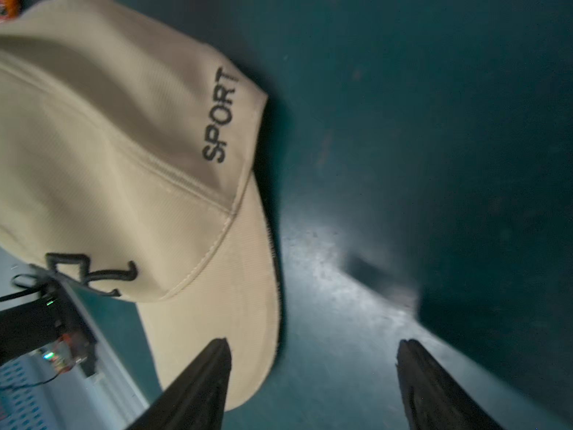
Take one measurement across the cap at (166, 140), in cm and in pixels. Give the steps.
Actual span: about 14.9 cm
Opposite edges: (54, 273), (232, 64)
Span in pixels = sqrt((232 - 54)^2 + (273 - 64)^2) = 275 px
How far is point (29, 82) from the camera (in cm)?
10.9
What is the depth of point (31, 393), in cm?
47.5
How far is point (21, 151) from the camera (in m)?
0.118
